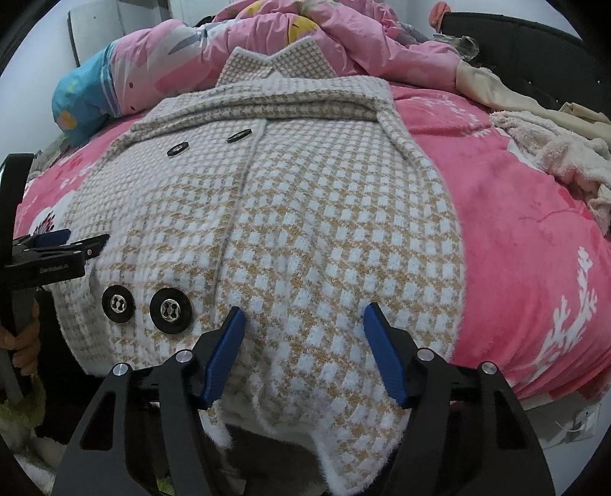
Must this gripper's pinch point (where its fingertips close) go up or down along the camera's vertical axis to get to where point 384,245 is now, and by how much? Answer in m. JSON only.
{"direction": "up", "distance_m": 0.042}

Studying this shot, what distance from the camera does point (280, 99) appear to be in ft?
0.778

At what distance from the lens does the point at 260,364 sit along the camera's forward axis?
0.368 ft

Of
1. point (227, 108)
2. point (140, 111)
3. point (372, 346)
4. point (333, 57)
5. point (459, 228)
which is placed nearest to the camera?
point (372, 346)

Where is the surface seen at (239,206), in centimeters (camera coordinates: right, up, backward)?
(-4.4, 3.3, -15.6)

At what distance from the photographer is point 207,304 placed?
0.125 metres

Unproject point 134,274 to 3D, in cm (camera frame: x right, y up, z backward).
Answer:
(-12.0, -1.4, -13.6)

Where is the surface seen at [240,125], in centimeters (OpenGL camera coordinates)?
(-7.4, 15.1, -24.1)

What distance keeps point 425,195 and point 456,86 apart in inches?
19.69

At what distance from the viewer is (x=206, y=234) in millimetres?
141

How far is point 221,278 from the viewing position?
13.0 centimetres

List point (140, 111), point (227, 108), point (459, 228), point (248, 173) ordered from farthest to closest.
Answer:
point (140, 111), point (227, 108), point (248, 173), point (459, 228)

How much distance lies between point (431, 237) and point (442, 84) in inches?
20.39

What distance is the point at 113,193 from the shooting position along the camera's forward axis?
7.77 inches

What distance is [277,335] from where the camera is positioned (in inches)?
4.55

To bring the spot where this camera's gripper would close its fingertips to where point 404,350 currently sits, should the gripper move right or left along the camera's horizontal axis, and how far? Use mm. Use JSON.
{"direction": "right", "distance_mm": 36}

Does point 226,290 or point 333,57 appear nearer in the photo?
point 226,290

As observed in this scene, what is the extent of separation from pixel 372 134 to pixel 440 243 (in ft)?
0.506

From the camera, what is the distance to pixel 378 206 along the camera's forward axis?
0.491 ft

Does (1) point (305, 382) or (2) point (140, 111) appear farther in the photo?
(2) point (140, 111)

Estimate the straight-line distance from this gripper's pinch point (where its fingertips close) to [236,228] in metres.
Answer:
0.070

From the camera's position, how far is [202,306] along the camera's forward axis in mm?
124

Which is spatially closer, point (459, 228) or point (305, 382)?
point (305, 382)

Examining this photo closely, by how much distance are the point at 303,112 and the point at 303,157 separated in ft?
0.343

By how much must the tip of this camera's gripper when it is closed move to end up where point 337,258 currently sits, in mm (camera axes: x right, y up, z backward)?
(18, 34, -4)

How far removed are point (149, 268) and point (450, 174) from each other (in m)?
0.257

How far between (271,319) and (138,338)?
0.319 ft
